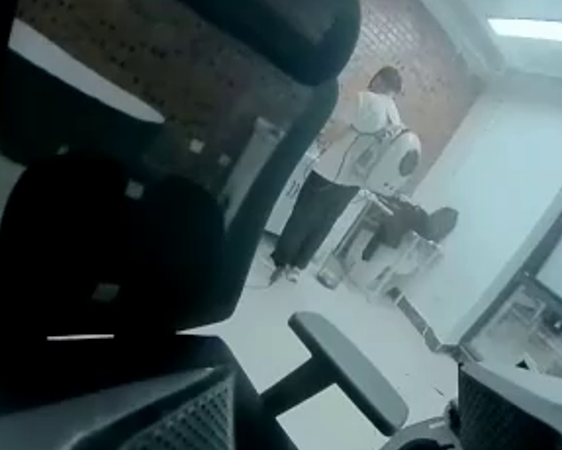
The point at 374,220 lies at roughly 2619 millimeters from the camera.
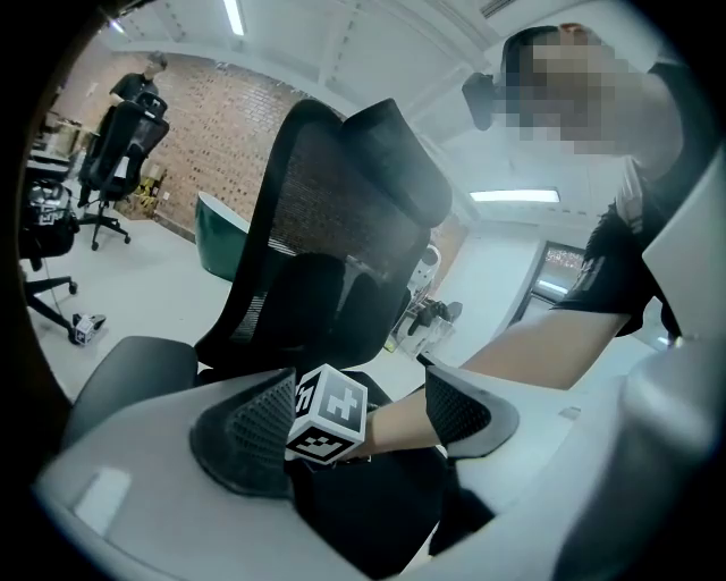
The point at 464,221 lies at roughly 2877 millimeters from the camera.
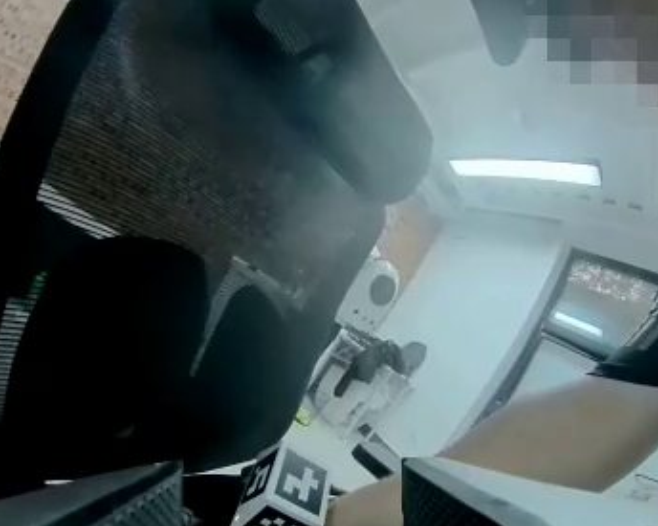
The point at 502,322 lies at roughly 2413 millimeters from the camera.
